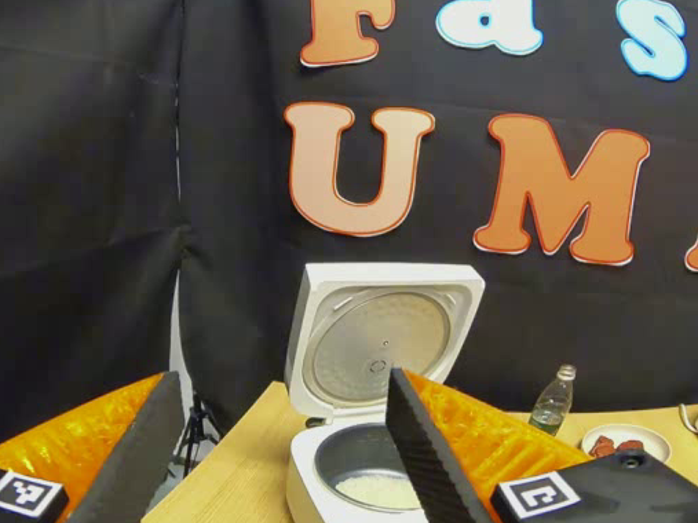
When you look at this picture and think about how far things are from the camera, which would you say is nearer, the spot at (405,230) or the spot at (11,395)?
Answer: spot at (11,395)
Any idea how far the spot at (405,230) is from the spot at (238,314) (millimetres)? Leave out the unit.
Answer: 474
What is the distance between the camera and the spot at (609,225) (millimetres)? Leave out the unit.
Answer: 792
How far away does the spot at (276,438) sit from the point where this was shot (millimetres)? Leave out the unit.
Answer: 716
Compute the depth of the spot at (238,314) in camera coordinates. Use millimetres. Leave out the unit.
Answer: 1058
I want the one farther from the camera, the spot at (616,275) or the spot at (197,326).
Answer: spot at (197,326)
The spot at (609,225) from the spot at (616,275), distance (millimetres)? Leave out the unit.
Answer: 121
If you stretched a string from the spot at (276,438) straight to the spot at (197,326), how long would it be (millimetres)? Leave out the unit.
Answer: 465
